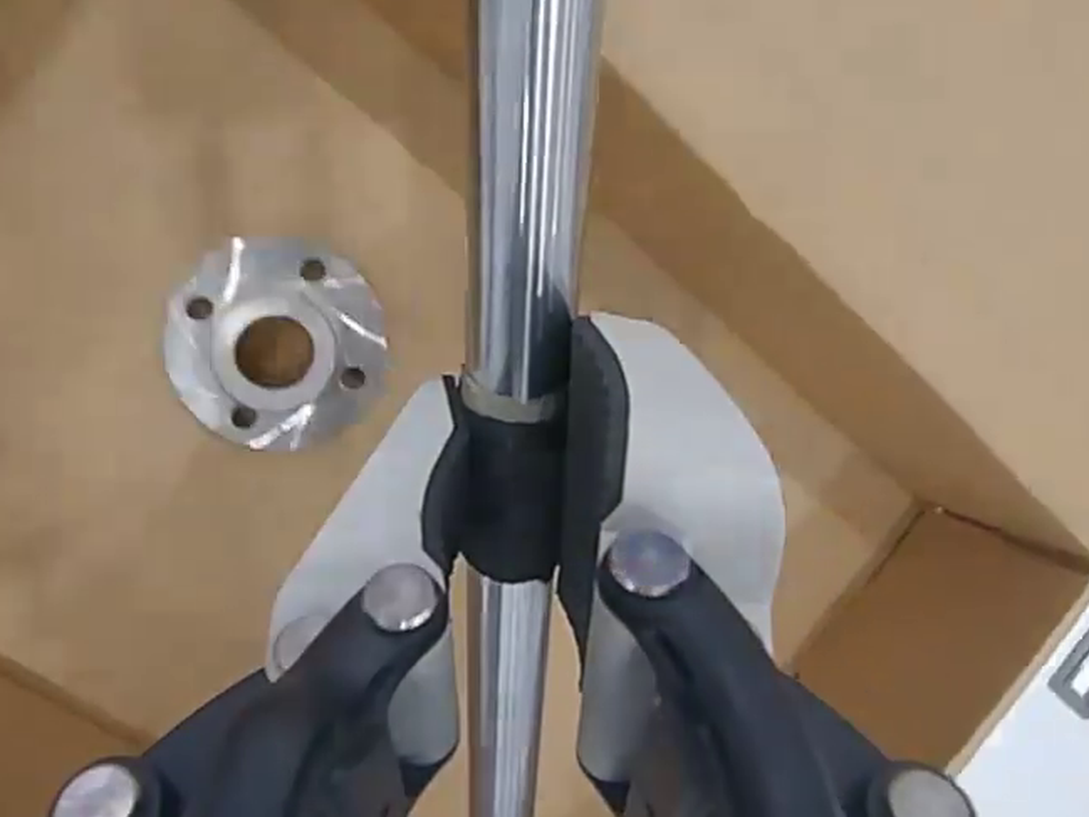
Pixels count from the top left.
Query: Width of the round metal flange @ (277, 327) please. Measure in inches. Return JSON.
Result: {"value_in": 2.3}
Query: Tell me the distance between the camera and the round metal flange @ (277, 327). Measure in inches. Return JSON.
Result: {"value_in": 8.6}
